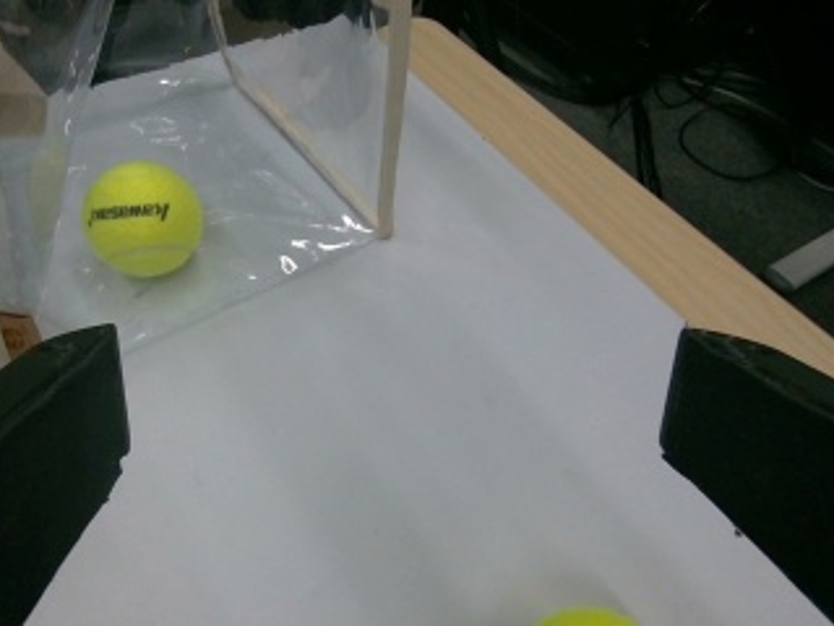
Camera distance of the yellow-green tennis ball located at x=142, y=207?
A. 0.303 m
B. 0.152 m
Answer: A. 0.303 m
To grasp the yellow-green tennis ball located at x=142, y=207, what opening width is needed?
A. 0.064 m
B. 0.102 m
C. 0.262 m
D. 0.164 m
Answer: A. 0.064 m
